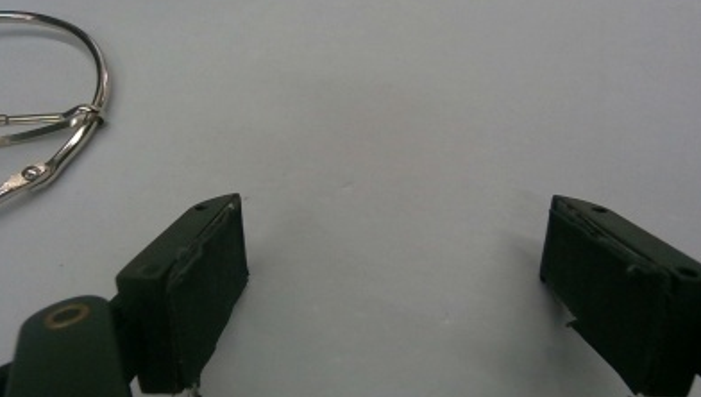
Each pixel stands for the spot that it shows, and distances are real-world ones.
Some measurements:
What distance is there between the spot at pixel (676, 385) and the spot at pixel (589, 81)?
approx. 11.0 centimeters

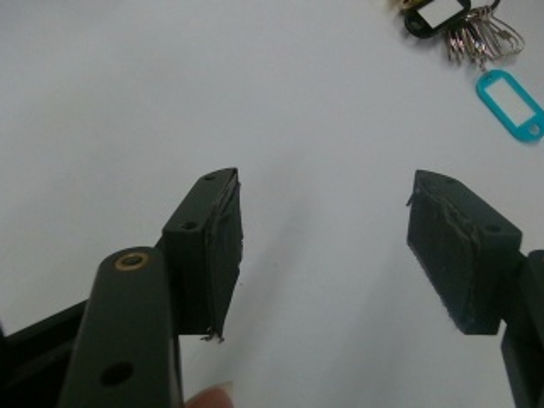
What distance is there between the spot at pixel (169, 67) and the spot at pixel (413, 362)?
approx. 17.7 centimeters

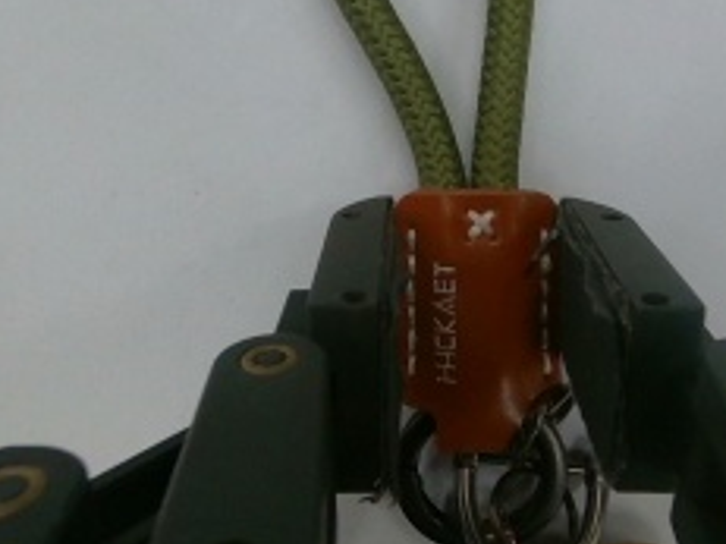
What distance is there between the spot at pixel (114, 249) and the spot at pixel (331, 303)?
approx. 5.2 centimeters

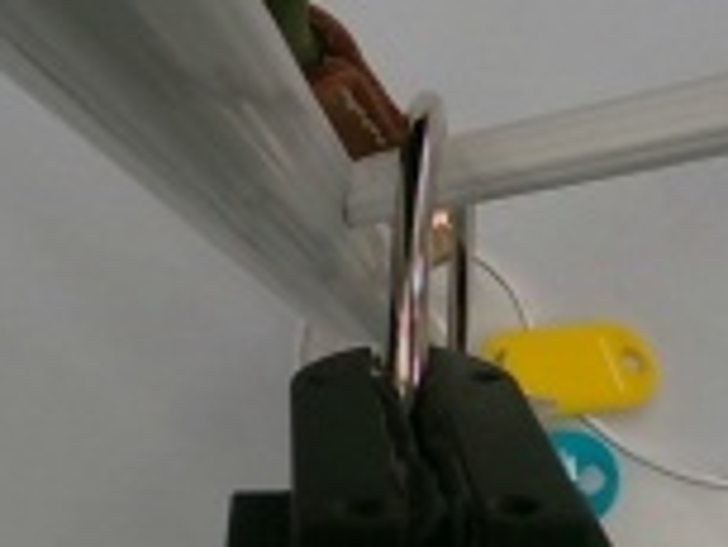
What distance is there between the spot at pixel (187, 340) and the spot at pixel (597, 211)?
approx. 10.9 centimeters

